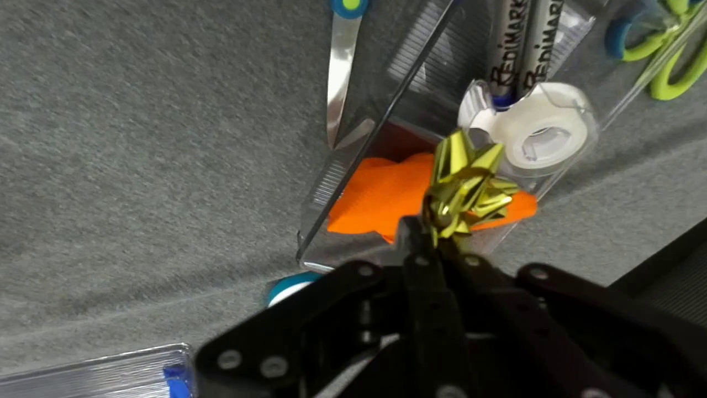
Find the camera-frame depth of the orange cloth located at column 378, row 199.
I'd say 0.229 m.
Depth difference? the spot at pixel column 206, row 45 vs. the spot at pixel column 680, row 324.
I'd say 0.131 m.
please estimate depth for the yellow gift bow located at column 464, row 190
Depth: 0.150 m.
